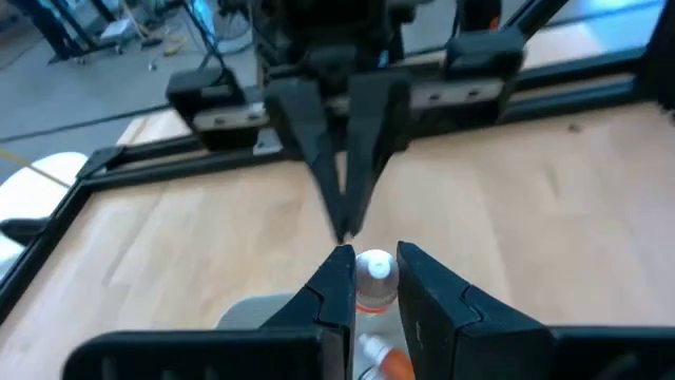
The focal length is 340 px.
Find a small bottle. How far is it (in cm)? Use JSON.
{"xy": [375, 263], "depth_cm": 9.6}
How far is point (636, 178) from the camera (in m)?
0.298
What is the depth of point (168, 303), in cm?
34.6
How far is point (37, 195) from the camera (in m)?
0.938
